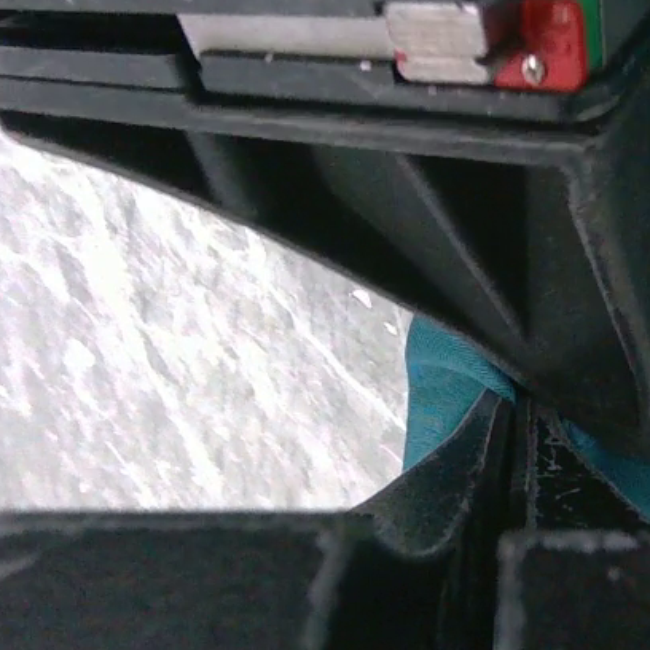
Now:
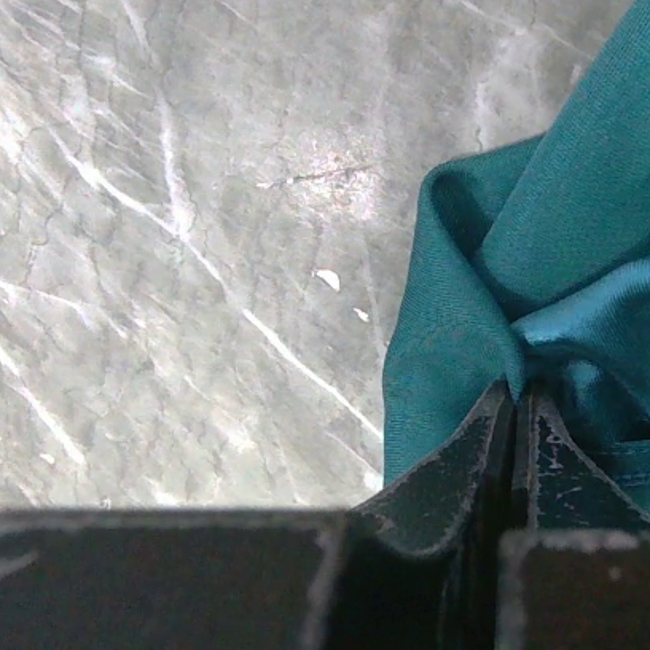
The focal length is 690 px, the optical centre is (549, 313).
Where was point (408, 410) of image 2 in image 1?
[426, 411]
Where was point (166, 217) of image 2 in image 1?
[248, 260]
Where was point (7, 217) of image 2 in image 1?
[156, 277]
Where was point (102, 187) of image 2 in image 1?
[207, 242]
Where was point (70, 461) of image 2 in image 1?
[211, 482]
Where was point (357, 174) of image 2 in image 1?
hidden
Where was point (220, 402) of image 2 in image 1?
[302, 421]
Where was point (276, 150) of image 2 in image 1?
hidden
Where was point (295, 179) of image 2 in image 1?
hidden
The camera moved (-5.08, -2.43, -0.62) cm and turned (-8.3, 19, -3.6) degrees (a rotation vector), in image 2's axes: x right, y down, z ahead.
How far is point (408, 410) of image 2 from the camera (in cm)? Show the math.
In image 1: (426, 411)
Lens distortion: small
With the camera's turn undone = (426, 411) rotated by (8.3, -19, 3.6) degrees = (164, 299)
Parallax in x = 164 - 408 = -244 px
Pixels from centre = 164 - 549 = -385 px
Depth = (focal length * move right - pixels from centre * move ahead) / parallax = (690 * (-5.08) - (-385) * (-0.62)) / (-244) = (-3505.2 - 238.7) / (-244) = -3743.9 / (-244) = 15.3 cm
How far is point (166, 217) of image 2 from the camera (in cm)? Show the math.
In image 1: (248, 260)
Lens distortion: small
With the camera's turn undone = (248, 260) rotated by (8.3, -19, 3.6) degrees = (-91, 97)
Parallax in x = -91 - 166 = -257 px
Pixels from centre = -91 - 549 = -640 px
Depth = (focal length * move right - pixels from centre * move ahead) / parallax = (690 * (-5.08) - (-640) * (-0.62)) / (-257) = (-3505.2 - 396.8) / (-257) = -3902 / (-257) = 15.2 cm
